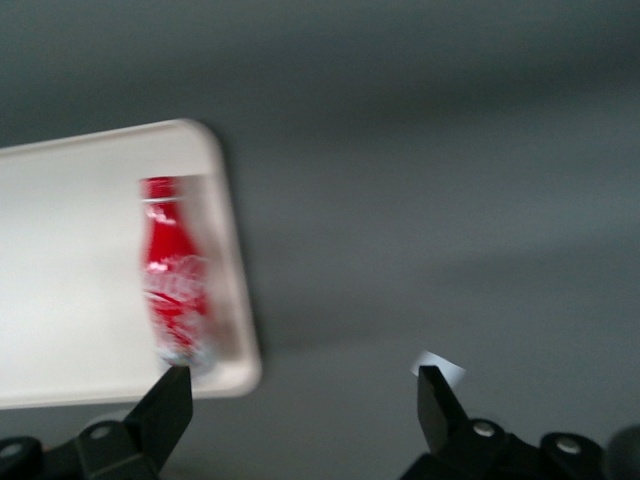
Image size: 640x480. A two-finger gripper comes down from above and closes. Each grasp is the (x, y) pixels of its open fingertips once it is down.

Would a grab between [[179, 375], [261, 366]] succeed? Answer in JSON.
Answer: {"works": false, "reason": "off_balance"}

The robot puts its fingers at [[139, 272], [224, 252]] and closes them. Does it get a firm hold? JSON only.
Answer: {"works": true}

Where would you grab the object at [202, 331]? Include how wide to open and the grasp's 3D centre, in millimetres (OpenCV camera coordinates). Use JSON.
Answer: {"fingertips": [[145, 296], [225, 270]], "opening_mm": 85, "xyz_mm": [-131, 41, 359]}

